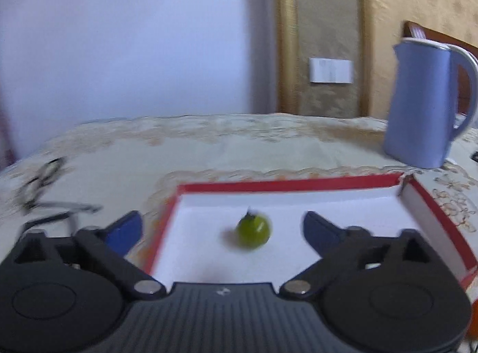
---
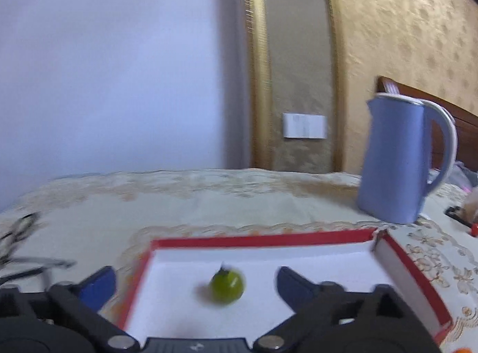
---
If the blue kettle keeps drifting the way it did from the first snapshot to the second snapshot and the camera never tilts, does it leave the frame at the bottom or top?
Bottom.

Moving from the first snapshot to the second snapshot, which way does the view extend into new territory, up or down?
Up.

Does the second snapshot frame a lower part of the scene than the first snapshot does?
No.

